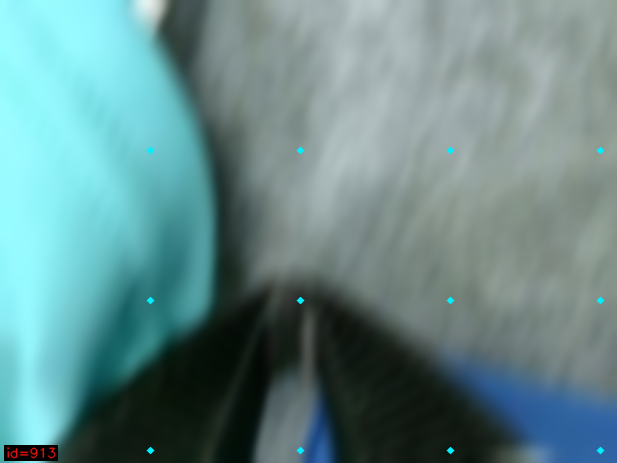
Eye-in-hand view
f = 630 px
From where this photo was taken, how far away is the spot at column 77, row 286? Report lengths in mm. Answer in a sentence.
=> The distance between the lens and the spot at column 77, row 286 is 93 mm.
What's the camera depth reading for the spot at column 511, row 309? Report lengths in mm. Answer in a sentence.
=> The distance from the camera to the spot at column 511, row 309 comes out to 132 mm.
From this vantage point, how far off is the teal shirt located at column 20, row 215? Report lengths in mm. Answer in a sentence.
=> Seen from the camera, the teal shirt located at column 20, row 215 lies at a depth of 91 mm.
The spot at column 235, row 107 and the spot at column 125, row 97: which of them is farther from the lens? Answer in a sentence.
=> Of the spot at column 235, row 107 and the spot at column 125, row 97, the camera is farther from the spot at column 235, row 107.
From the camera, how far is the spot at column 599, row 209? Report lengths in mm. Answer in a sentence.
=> Looking through the camera, the spot at column 599, row 209 is about 127 mm away.
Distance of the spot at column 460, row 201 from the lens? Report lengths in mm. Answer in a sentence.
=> Relative to the camera, the spot at column 460, row 201 sits at a depth of 125 mm.
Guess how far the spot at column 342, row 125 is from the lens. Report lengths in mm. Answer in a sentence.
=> Relative to the camera, the spot at column 342, row 125 sits at a depth of 121 mm.
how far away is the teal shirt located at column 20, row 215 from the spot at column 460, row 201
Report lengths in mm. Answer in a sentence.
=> The straight-line distance between the spot at column 460, row 201 and the teal shirt located at column 20, row 215 is 79 mm.
